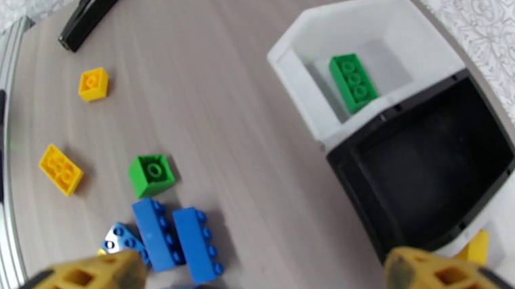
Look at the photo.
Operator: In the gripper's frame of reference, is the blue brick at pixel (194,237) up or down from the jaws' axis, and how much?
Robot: 9.1 centimeters down
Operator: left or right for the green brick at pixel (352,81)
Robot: Right
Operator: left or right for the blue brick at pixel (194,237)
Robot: Left
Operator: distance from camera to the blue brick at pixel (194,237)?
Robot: 21.4 centimeters
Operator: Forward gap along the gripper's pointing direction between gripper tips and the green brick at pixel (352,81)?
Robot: 23.4 centimeters
